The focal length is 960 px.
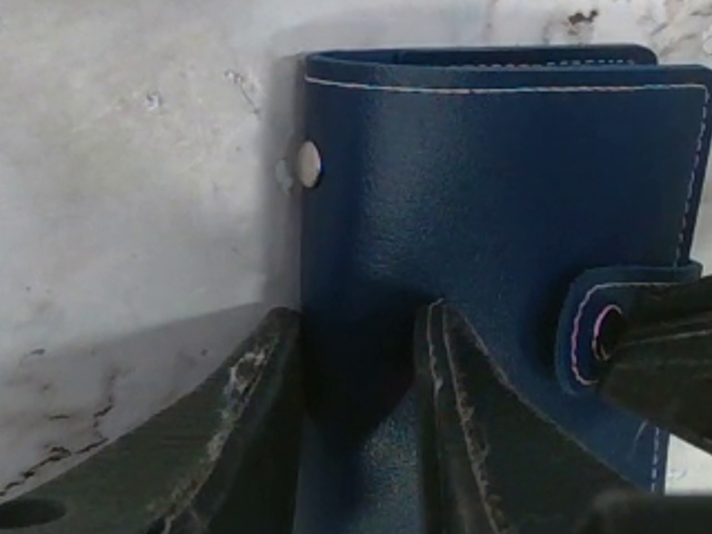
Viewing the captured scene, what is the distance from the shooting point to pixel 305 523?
0.512 ft

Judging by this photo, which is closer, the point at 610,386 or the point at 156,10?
the point at 156,10

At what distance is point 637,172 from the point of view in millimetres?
158

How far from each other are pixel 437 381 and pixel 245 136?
4.9 cm

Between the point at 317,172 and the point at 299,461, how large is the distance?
0.044m

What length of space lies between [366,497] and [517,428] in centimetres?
6.4

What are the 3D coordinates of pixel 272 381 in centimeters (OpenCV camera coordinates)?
(-1.0, 1.4, 11.8)

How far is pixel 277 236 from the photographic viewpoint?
0.485ft

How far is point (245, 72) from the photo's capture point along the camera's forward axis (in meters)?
0.137

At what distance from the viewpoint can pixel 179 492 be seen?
0.080 m

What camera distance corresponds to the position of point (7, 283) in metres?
0.128

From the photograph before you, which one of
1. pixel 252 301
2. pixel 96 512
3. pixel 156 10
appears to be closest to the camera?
pixel 96 512

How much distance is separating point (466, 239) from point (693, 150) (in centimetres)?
4.7

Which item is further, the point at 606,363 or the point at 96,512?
the point at 606,363

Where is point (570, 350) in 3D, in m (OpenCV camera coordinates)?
(0.036, 0.014, 0.158)

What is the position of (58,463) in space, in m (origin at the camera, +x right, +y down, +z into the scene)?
(-0.042, 0.028, 0.141)

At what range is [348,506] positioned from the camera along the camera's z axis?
0.154m

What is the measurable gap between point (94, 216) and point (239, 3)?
3.5 cm

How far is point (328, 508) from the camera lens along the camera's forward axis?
0.505 ft

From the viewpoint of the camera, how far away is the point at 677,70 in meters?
0.156

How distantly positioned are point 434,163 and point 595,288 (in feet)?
0.124

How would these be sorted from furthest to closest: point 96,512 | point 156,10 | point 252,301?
1. point 252,301
2. point 156,10
3. point 96,512

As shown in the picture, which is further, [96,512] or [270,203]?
[270,203]
